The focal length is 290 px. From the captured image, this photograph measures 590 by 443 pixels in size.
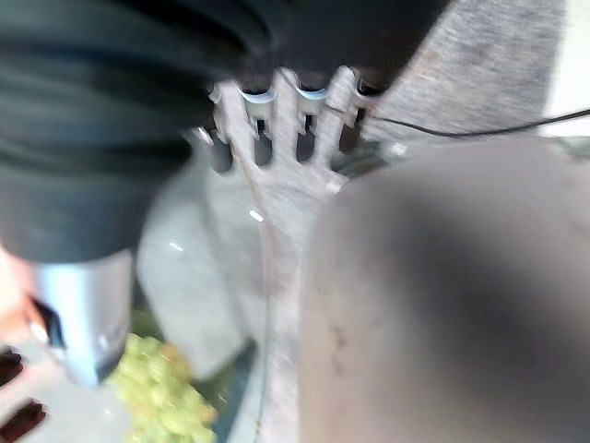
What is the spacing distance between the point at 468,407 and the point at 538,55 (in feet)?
2.38

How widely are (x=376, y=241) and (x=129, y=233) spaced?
0.327ft

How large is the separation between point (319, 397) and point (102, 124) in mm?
106

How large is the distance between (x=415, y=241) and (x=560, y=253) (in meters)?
0.04

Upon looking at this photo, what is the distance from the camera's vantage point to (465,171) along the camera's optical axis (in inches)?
3.87

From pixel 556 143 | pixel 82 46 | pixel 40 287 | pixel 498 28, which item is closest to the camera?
pixel 82 46

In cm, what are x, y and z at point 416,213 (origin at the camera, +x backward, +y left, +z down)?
(-12.7, -5.9, -1.0)

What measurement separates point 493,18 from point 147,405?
32.70 inches

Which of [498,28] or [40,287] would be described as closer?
[40,287]

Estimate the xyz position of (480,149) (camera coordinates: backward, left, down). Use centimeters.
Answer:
(-10.3, -7.0, -3.1)

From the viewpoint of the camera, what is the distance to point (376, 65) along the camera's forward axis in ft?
0.23

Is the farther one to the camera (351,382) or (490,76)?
(490,76)

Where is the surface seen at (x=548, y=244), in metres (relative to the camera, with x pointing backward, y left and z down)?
(-0.074, -0.067, 0.002)

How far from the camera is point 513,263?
0.319ft

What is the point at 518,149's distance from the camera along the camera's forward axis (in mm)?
95

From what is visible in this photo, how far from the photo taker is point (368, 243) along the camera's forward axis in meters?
0.13

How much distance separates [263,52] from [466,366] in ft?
0.31

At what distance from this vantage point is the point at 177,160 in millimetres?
58

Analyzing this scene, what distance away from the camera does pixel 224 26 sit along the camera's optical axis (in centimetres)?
4.8

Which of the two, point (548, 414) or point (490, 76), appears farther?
point (490, 76)

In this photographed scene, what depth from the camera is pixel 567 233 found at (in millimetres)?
72

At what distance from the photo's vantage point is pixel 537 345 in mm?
79

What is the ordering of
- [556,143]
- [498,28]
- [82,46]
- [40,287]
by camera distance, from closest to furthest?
[82,46]
[40,287]
[556,143]
[498,28]
